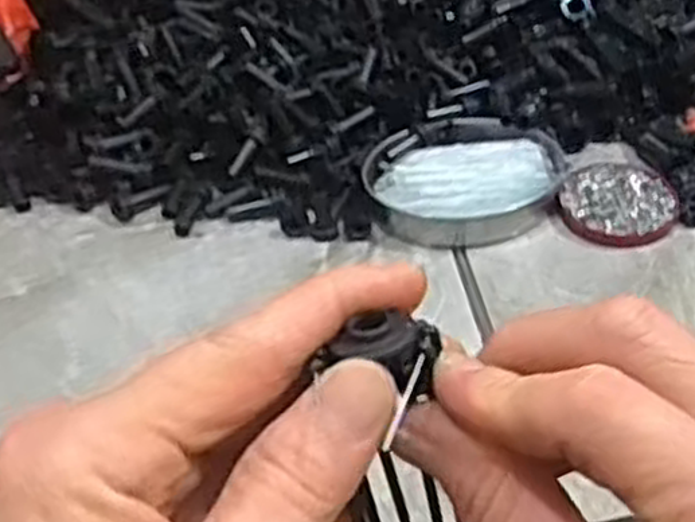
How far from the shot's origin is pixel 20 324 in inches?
24.79

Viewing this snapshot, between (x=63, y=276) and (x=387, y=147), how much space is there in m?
0.214

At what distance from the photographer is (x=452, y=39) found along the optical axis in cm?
76.3

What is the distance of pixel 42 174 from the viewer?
72.0 cm

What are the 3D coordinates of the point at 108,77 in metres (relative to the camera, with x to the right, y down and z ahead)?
(-0.157, -0.127, 0.780)

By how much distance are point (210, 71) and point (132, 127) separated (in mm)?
69

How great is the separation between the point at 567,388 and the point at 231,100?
1.857 feet

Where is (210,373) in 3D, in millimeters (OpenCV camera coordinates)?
(-25, 22, 214)

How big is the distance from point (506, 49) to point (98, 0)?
1.060 feet

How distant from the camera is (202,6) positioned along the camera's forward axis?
2.744 ft

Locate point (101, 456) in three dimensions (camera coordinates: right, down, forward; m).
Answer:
(-0.043, 0.036, 0.203)

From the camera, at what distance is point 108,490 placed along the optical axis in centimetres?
20.2

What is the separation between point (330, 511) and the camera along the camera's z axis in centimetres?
20.9

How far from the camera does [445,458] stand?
0.731ft

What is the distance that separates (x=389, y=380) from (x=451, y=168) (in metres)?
0.496

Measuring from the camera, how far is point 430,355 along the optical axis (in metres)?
0.226

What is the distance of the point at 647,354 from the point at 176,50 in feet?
2.142

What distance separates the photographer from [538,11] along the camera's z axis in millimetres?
805
